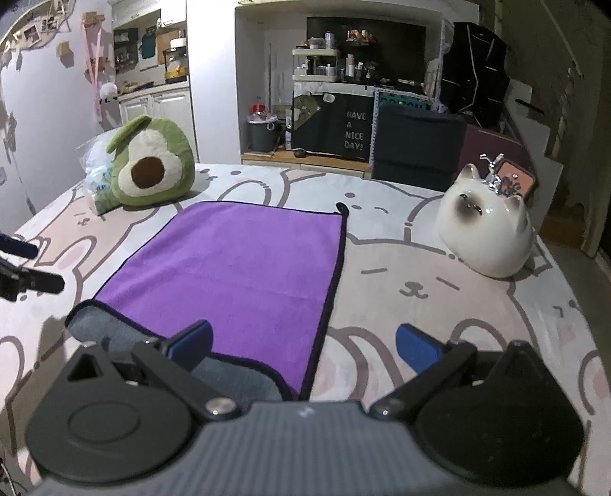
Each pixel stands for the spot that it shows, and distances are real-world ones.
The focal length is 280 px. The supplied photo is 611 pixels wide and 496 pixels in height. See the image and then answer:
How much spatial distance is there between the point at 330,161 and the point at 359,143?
268 millimetres

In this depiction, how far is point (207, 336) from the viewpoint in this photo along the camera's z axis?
120 mm

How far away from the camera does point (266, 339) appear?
274mm

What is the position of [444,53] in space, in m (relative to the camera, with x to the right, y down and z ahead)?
(0.892, -1.316, 1.299)

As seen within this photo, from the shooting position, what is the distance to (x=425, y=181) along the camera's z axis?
1142 mm

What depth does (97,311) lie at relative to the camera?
26.9 centimetres

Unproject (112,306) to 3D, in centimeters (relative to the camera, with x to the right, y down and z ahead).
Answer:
(-23.7, 5.9, 28.9)

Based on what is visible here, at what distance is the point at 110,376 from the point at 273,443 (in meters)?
0.051

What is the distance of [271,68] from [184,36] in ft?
3.058

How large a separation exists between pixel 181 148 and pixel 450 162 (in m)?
1.055

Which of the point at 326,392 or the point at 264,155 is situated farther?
the point at 264,155

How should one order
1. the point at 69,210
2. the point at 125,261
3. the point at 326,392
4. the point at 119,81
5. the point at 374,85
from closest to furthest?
the point at 326,392
the point at 125,261
the point at 69,210
the point at 374,85
the point at 119,81

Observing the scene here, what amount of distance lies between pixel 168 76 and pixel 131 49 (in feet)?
3.669

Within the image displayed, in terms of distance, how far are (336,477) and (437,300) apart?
323 mm

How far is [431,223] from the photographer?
456mm

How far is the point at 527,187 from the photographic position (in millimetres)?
311

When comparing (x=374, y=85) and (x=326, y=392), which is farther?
(x=374, y=85)

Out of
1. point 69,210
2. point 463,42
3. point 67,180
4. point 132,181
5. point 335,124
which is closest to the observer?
point 132,181

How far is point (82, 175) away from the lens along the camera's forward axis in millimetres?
892

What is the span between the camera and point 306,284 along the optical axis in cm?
33.6

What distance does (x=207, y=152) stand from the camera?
224.7 centimetres

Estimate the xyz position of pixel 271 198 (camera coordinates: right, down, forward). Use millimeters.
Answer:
(-62, -112, 512)

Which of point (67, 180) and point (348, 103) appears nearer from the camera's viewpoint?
point (67, 180)
